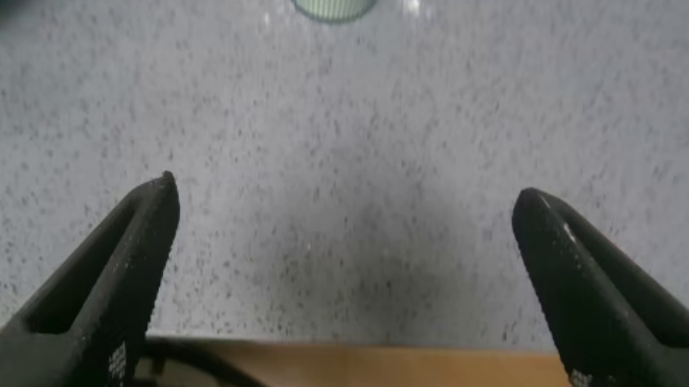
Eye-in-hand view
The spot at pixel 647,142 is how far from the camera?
33.7 centimetres

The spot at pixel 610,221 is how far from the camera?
31.3 centimetres

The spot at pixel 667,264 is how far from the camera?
30.6 centimetres

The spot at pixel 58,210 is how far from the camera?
27.8 centimetres

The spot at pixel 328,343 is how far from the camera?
26.7 centimetres

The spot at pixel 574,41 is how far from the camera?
36.1 centimetres

